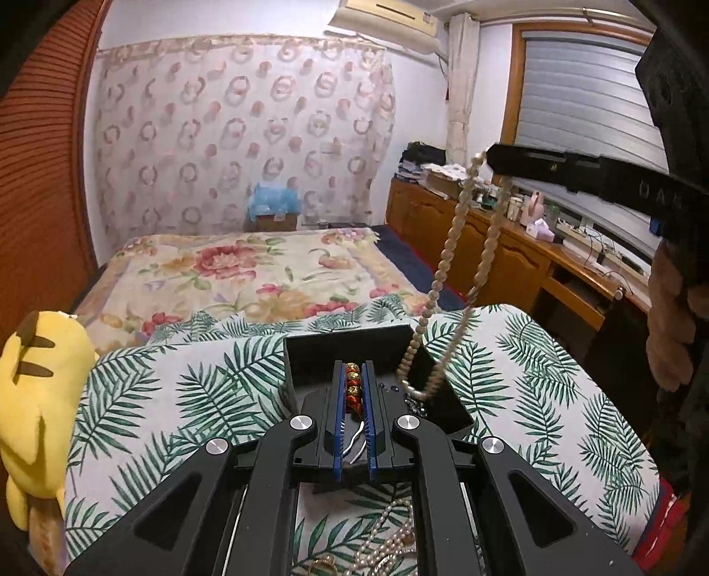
depth of the spot at <523, 186> (m):
1.54
lens-to-spot at <192, 276> distance (m):
0.90
viewer distance to the spot at <252, 286> (m):
0.90
the spot at <569, 374> depth from viewpoint (m):
0.32
viewer distance to the spot at <389, 157> (m):
2.06
viewer distance to the spot at <315, 202> (m):
2.03
